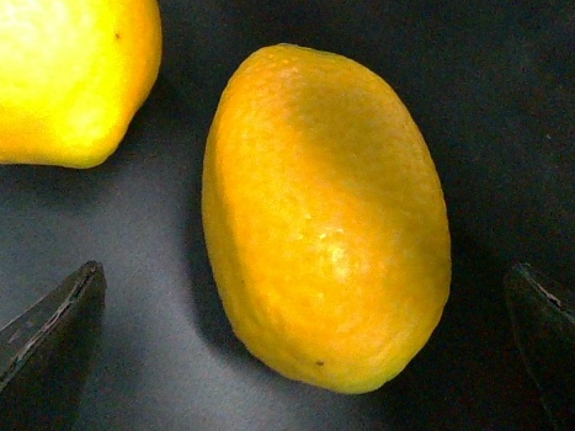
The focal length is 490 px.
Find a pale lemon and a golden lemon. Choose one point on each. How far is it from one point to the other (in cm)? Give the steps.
Pale lemon: at (4, 6), depth ≈ 8.7 cm
Golden lemon: at (329, 221), depth ≈ 8.9 cm
Difference in the image plane ≈ 7.0 cm
Depth difference = 8.9 − 8.7 = 0.2 cm
Straight-line distance = √(difference in the image plane² + depth difference²) = √(7.0² + 0.2²) = 7.0 cm
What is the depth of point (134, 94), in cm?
10.8
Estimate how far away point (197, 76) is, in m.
0.146
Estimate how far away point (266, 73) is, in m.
0.107
